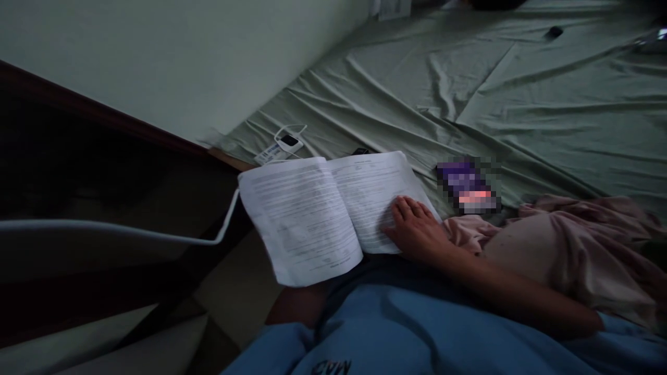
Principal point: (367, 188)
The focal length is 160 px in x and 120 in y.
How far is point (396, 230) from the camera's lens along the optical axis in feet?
1.064

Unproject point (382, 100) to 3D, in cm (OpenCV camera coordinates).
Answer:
(4.7, -37.6, 52.2)

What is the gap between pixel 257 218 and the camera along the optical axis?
30.0 centimetres

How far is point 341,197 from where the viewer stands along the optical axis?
1.182 feet

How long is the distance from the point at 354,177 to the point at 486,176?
11.47 inches

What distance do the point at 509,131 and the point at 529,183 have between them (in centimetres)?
18.2

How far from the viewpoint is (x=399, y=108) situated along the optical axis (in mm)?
495

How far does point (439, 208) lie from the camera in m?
0.359

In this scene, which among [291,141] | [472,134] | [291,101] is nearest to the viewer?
[472,134]

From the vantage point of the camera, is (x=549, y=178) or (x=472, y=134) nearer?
(x=549, y=178)

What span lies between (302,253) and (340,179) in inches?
8.17

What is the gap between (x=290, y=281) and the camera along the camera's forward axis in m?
0.293

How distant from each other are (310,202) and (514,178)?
0.433m

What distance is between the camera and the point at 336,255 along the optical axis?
0.305 metres

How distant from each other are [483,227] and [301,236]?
353mm

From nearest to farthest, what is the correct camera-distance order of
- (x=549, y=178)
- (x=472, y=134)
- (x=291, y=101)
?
(x=549, y=178), (x=472, y=134), (x=291, y=101)

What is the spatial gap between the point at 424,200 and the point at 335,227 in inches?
8.21

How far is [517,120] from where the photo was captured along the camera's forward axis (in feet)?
1.343

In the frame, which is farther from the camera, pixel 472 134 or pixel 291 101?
pixel 291 101

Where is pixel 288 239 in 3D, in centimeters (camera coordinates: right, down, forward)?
(-15.3, 12.4, 31.2)

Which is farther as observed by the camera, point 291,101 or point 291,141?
point 291,101

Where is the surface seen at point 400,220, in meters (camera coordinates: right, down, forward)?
(0.064, 0.080, 0.322)

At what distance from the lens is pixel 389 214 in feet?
1.213
